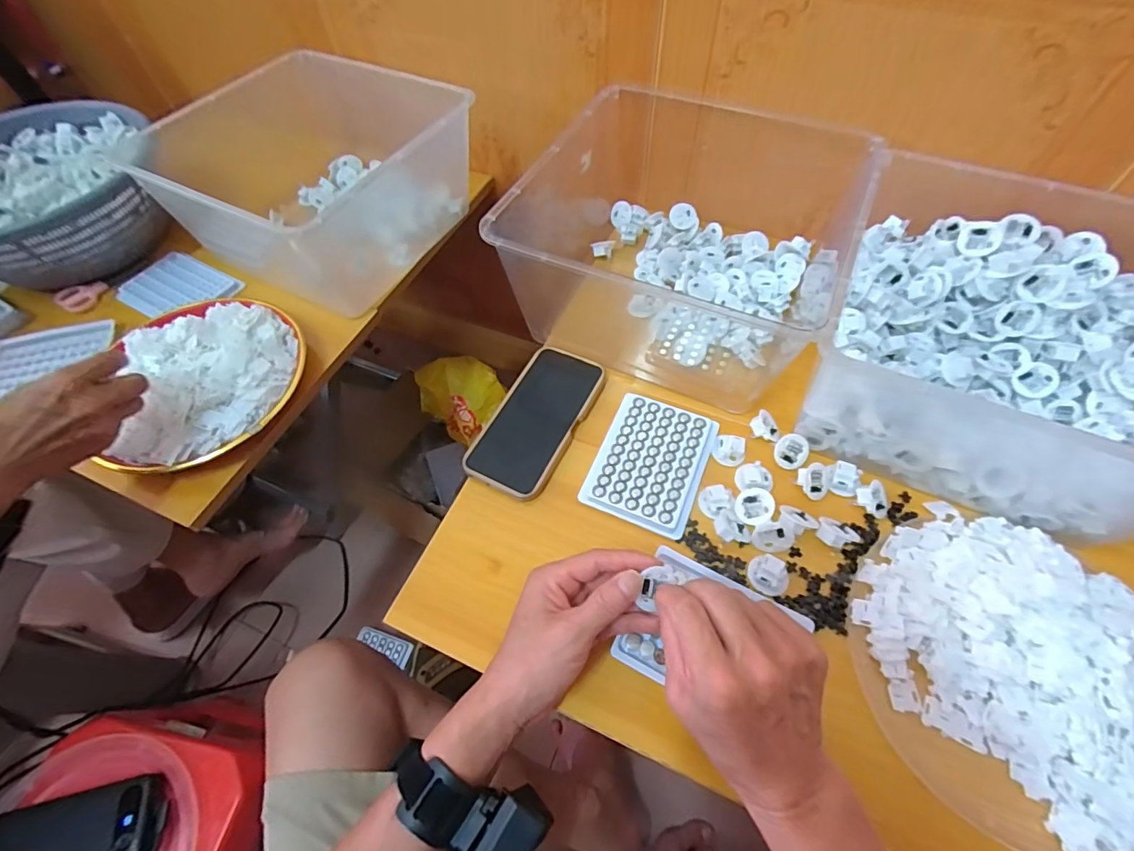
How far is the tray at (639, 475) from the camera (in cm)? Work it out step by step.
Edges: (673, 406), (627, 521)
Actual span across the line of sight: about 11.8 cm
Apparent span = sqrt((673 - 627)^2 + (521 - 406)^2) = 124 px
Focal length: about 490 px
Distance = focal length * actual span / apparent span = 490 * 11.8 / 124 = 46.6 cm
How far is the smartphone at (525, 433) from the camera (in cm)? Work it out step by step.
Edges: (575, 355), (495, 487)
Actual span across the line of sight: about 15.6 cm
Apparent span = sqrt((575 - 495)^2 + (487 - 355)^2) = 154 px
Distance = focal length * actual span / apparent span = 490 * 15.6 / 154 = 49.6 cm
